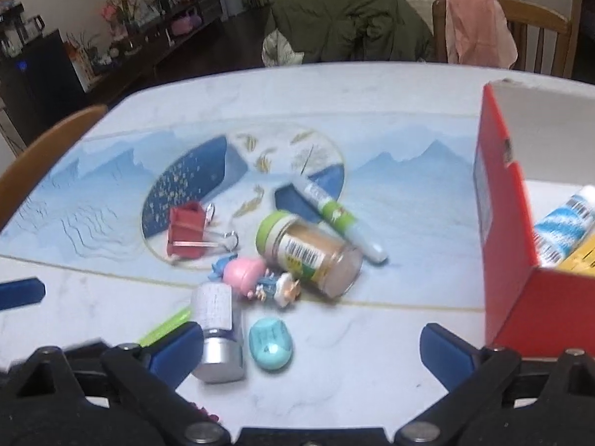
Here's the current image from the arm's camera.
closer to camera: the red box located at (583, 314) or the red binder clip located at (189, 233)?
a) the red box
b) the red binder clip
a)
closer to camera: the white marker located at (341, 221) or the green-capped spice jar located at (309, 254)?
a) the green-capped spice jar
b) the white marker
a)
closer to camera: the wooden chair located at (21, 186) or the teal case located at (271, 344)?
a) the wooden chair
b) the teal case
b)
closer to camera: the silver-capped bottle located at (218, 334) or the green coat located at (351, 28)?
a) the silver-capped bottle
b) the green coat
a)
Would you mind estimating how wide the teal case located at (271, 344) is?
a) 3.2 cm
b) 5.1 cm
a)
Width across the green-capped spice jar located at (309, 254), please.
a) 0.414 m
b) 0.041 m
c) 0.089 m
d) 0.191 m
b)
